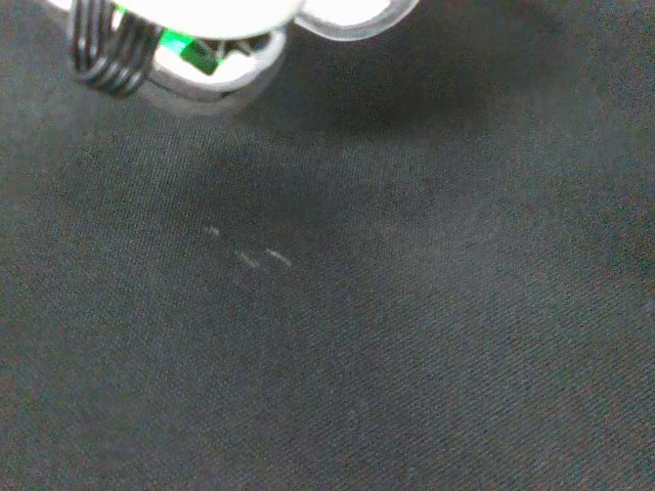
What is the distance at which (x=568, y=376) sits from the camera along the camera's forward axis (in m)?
0.12

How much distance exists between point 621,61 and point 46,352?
0.15 metres

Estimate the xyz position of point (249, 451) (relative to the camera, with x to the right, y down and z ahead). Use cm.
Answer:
(-1.5, 3.8, 11.6)

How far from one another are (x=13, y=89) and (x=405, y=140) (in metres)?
0.09

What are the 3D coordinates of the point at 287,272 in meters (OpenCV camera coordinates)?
(-0.009, 0.005, 0.130)

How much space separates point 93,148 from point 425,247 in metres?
0.08

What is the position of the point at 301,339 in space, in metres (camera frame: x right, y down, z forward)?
(-0.006, 0.019, 0.125)

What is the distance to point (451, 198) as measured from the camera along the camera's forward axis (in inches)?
5.48

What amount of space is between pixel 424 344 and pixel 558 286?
32mm

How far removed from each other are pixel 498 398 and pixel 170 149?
0.09 meters

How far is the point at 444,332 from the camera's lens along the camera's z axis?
0.13 metres

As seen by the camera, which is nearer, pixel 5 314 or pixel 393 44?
pixel 5 314

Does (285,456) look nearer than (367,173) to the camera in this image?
Yes

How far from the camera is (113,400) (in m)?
0.12

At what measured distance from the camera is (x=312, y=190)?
0.14m

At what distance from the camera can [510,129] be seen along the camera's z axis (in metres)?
0.15

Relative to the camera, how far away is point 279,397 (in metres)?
0.12

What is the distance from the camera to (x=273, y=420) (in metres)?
0.12

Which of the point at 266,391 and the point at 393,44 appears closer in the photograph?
the point at 266,391

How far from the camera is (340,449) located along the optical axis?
117mm
